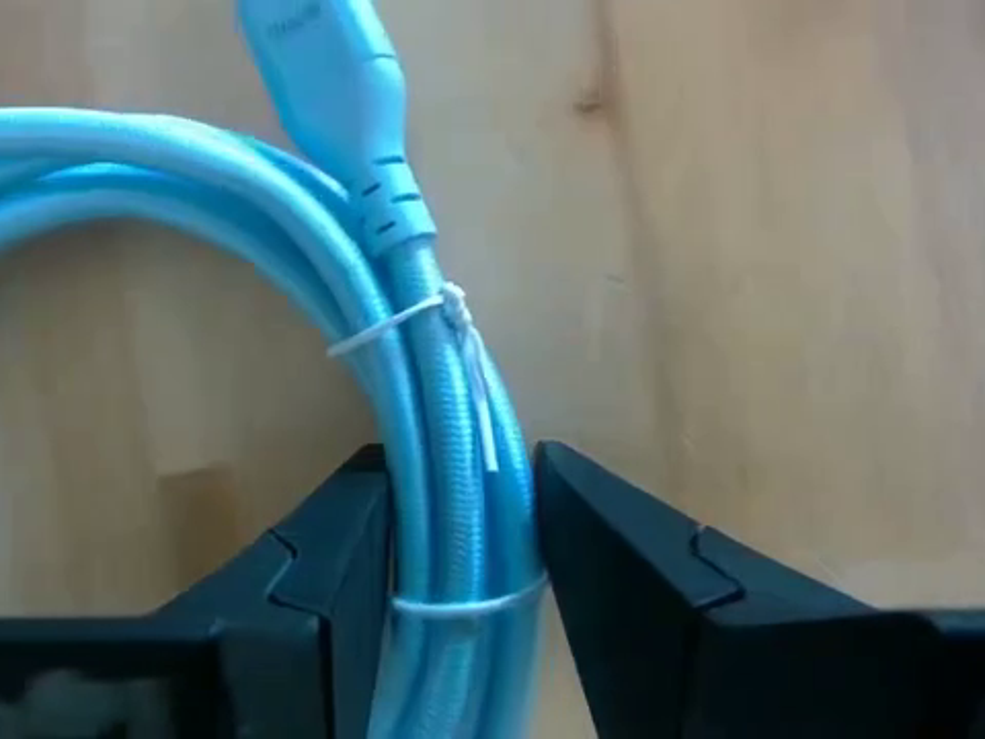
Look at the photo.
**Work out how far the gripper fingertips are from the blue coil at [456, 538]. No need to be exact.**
Approx. 0.02 m

